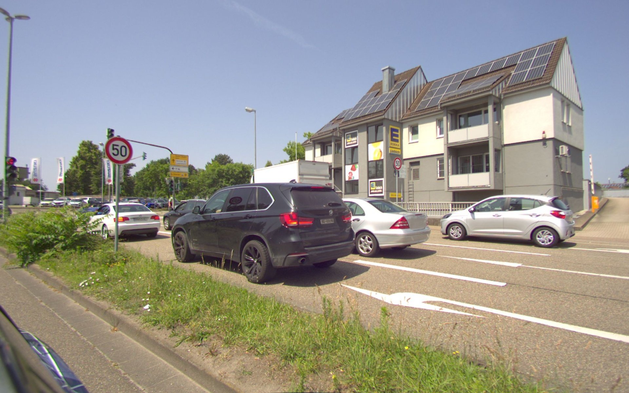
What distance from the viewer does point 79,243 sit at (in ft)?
25.3

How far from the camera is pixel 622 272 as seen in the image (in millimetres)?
5871

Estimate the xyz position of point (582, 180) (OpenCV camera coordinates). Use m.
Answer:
(19.88, -1.04, 23.83)

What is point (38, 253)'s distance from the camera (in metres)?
6.97

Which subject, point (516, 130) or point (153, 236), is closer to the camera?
point (153, 236)

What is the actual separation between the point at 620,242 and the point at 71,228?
591 inches

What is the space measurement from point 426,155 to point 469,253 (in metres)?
19.2

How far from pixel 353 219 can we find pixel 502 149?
2039 centimetres

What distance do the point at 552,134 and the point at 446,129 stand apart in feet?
29.6

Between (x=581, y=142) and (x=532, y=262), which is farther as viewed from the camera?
(x=581, y=142)

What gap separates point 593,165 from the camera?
24.9 metres

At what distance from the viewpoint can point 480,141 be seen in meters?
21.7

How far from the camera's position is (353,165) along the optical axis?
29203 millimetres

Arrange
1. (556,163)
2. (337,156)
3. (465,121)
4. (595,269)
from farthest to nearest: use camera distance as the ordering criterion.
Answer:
1. (337,156)
2. (465,121)
3. (556,163)
4. (595,269)

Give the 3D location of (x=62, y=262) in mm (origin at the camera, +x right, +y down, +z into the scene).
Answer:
(-5164, 1356, 6820)

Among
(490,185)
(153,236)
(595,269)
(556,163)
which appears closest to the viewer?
(595,269)

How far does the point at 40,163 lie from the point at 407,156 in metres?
57.0

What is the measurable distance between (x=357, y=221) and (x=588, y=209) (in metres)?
7.06

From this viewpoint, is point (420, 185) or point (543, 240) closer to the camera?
point (543, 240)

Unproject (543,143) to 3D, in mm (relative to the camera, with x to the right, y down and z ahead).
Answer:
(14320, -3066, 20070)

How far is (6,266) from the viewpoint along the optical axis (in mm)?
7274

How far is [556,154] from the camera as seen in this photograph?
19925 millimetres

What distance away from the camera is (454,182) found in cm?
2290
